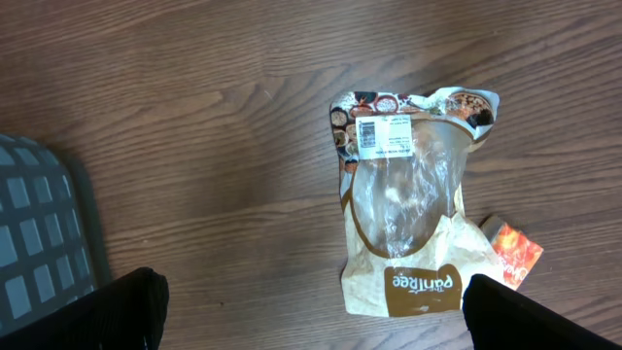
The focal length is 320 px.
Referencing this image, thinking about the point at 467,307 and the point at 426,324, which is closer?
the point at 467,307

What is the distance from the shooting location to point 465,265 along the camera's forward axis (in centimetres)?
27.8

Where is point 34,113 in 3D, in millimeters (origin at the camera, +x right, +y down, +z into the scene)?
(-288, -65, 323)

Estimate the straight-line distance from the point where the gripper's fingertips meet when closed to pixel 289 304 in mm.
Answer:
260

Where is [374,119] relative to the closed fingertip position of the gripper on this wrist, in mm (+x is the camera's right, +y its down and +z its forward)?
(58, -86, 194)

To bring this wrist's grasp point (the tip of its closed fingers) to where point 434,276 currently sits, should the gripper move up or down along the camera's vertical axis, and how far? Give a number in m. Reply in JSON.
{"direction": "down", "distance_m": 0.054}

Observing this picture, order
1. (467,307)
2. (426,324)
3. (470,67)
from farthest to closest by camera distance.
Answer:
(426,324) > (470,67) > (467,307)

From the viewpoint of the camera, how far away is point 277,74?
315 mm

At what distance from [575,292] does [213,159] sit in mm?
400

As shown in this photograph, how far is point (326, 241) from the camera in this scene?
32.7 cm

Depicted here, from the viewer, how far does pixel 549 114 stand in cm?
31.2

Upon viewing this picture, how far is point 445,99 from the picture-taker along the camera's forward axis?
28.0 cm

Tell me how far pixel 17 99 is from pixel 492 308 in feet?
1.447

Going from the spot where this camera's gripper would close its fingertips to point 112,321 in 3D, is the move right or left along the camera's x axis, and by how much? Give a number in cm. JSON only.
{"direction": "left", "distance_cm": 4.6}

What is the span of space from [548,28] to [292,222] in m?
0.317

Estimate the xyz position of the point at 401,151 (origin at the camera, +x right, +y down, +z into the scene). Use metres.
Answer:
(0.079, -0.022, 0.278)

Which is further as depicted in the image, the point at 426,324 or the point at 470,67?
the point at 426,324

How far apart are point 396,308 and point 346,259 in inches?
2.61

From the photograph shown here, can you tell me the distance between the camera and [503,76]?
12.20 inches

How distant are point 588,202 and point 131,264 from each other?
18.84 inches

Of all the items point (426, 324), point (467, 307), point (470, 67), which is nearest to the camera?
point (467, 307)

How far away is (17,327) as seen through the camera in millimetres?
207

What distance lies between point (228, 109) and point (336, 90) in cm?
11.0

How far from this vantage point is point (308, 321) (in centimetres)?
33.4

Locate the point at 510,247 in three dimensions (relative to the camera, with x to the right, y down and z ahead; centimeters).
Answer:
(18.6, 6.7, 29.3)

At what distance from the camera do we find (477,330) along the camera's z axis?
8.9 centimetres

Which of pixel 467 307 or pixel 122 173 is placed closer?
pixel 467 307
